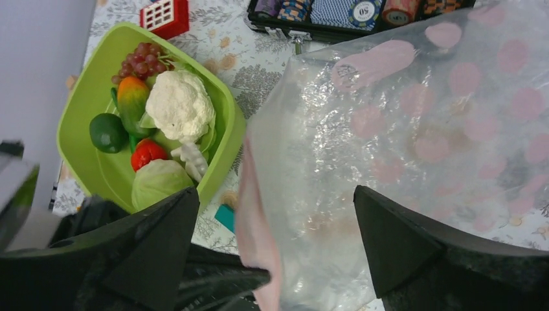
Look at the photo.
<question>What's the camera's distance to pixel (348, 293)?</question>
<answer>It's about 35.4cm away.</answer>
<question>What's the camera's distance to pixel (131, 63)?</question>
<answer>It's about 50.6cm away.</answer>
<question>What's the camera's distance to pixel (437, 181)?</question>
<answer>It's about 33.0cm away.</answer>
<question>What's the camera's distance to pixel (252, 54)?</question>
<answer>It's about 46.0cm away.</answer>
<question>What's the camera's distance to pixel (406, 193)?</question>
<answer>It's about 34.2cm away.</answer>
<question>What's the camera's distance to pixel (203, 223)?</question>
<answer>It's about 45.7cm away.</answer>
